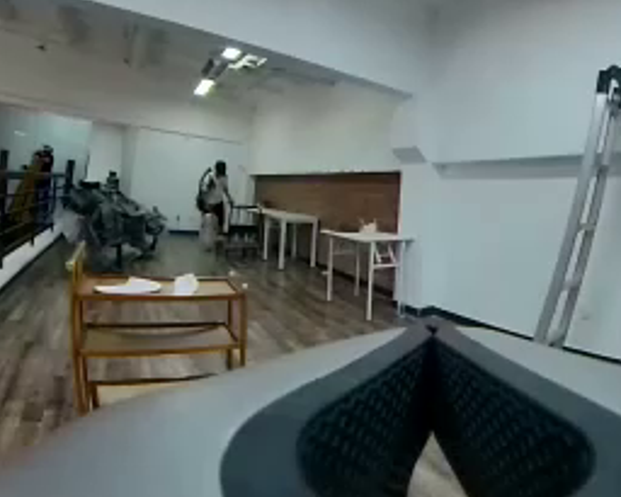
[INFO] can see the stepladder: Yes
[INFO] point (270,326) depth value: 3.21 metres
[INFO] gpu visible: No
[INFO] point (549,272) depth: 2.33 metres
